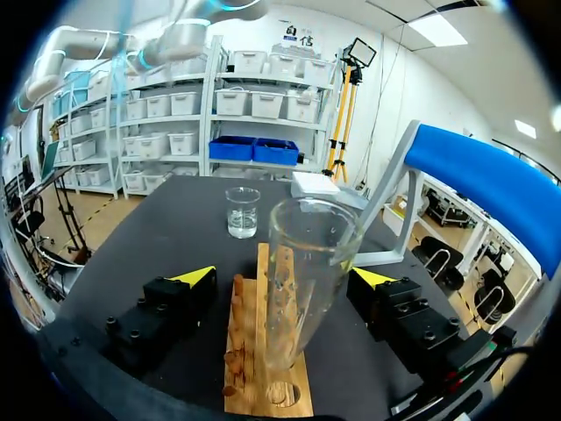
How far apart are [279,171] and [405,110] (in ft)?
6.953

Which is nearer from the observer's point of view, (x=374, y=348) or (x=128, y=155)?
(x=374, y=348)

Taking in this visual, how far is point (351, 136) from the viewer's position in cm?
218.6

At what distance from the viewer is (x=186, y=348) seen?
0.469 feet

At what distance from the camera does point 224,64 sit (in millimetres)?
1499

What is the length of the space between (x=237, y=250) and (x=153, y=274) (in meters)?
0.158

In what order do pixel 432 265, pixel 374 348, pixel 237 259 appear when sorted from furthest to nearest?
pixel 432 265 → pixel 237 259 → pixel 374 348

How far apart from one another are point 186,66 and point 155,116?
0.612 metres

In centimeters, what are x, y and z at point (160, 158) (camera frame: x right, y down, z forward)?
(-126.6, -48.0, 154.9)

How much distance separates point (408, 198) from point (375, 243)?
0.502 ft

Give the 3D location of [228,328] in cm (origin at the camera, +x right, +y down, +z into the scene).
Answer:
(-6.6, 14.5, 17.5)

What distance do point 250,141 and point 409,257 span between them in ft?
6.635

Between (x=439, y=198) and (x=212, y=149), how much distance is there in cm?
329.3

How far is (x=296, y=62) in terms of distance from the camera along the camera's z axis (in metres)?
1.324

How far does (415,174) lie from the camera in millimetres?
242

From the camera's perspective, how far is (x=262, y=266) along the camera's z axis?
183 mm

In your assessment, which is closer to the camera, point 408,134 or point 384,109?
point 408,134

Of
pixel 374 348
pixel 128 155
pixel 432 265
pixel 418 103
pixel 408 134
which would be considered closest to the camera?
pixel 374 348

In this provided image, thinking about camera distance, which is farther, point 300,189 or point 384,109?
point 384,109

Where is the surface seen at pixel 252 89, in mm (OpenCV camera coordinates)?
(-358, -1284, 1738)

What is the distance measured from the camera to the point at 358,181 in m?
2.497

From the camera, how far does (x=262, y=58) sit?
126.8 cm

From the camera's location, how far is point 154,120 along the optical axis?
4.564 feet
